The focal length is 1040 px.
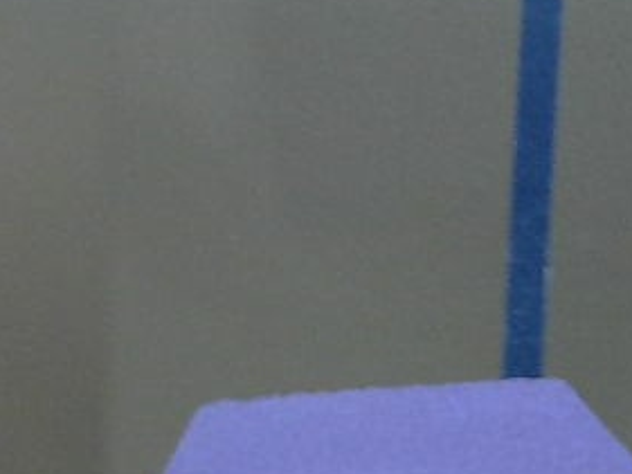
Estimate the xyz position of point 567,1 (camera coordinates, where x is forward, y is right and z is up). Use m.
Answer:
(0.259, 0.064, 0.060)

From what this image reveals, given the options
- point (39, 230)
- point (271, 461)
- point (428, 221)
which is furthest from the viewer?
point (39, 230)

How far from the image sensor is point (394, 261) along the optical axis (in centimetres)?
27.3

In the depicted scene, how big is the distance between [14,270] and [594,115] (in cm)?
16.6

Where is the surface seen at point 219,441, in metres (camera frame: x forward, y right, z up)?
(0.128, -0.012, -0.025)

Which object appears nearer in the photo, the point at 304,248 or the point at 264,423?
the point at 264,423

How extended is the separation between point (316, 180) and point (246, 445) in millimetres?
157

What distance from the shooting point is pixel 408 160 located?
0.271m

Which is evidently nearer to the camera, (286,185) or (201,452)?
(201,452)

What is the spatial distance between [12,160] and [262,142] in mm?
74

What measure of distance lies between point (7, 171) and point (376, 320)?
11.4cm

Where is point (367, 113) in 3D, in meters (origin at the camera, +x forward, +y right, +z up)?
(0.273, 0.014, 0.033)

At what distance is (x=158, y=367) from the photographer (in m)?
0.290

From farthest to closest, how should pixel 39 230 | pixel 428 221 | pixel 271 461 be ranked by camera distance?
pixel 39 230 → pixel 428 221 → pixel 271 461

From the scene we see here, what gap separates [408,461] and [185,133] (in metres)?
0.182

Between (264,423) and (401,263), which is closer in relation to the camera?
(264,423)

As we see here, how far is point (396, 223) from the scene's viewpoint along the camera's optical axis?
0.894 ft

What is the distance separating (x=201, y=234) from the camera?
0.936 feet

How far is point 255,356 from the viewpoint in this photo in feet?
0.930

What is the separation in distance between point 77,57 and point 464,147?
0.112 metres

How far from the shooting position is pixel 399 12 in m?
0.269

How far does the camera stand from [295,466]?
119 mm

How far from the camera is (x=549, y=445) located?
11.7cm
